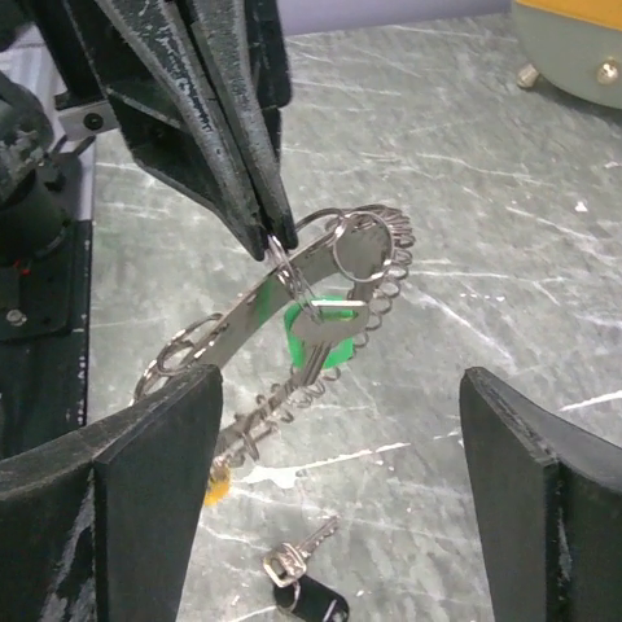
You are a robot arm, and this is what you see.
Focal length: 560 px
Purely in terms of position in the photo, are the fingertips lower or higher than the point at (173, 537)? The fingertips are higher in the photo.
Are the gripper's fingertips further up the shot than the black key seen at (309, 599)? Yes.
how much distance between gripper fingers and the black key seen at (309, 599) About 24.0 cm straight-line.
